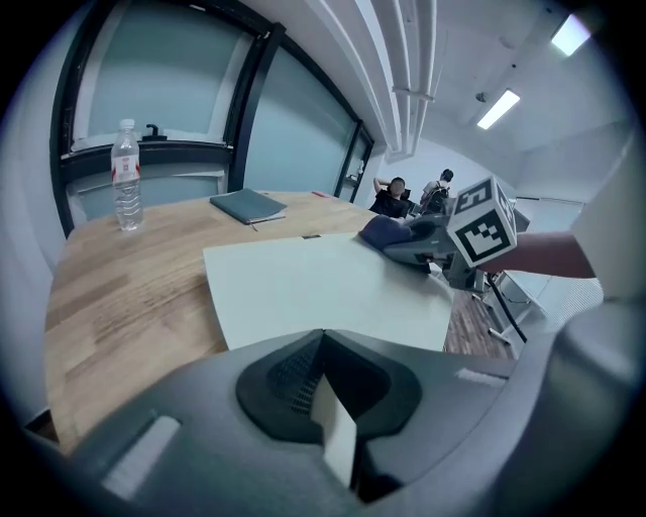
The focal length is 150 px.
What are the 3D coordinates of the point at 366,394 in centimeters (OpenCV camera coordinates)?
(2.4, 7.5, 6.3)

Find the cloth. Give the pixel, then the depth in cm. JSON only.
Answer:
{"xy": [384, 233], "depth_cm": 24.9}

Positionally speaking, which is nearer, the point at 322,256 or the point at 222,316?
the point at 222,316

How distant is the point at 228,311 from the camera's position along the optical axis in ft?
0.325

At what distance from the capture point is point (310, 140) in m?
1.293

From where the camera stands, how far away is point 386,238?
0.249 m

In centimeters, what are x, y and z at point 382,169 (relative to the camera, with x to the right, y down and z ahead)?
(128.9, -186.6, 293.1)

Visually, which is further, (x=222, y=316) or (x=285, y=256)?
(x=285, y=256)

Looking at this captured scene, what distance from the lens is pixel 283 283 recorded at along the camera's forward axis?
14.2cm

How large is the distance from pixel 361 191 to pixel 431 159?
198.9cm

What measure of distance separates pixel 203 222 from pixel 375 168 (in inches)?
126.76

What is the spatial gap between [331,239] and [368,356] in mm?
203

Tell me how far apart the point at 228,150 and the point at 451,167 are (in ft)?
14.254

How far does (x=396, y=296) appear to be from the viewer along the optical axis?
16.6 cm

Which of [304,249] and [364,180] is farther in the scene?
[364,180]

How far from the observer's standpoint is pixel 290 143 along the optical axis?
1120mm

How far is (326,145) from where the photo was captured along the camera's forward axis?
1547 mm

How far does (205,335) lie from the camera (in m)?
0.125
